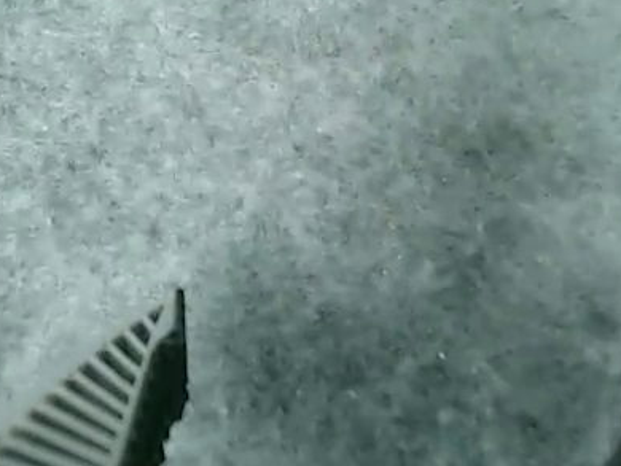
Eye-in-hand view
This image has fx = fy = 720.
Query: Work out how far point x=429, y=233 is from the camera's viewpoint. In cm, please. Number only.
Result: 16.2
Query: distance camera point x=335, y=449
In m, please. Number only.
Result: 0.150
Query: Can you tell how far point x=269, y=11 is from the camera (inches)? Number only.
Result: 6.7
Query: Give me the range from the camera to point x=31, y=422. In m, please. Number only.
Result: 0.092
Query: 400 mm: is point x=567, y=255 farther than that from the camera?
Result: nope
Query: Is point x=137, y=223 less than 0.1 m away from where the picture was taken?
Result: nope
